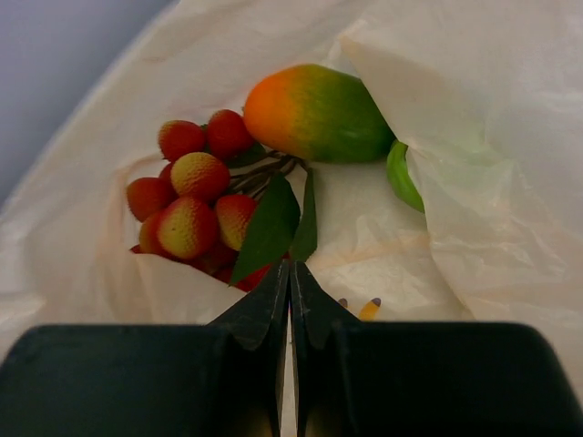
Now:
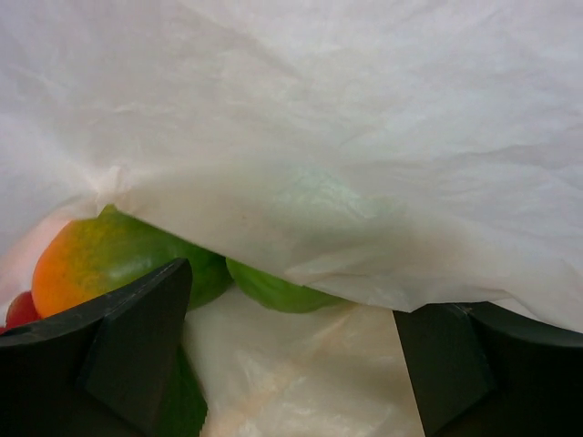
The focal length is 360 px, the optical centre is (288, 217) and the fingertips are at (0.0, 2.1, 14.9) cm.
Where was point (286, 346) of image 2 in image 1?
[397, 230]
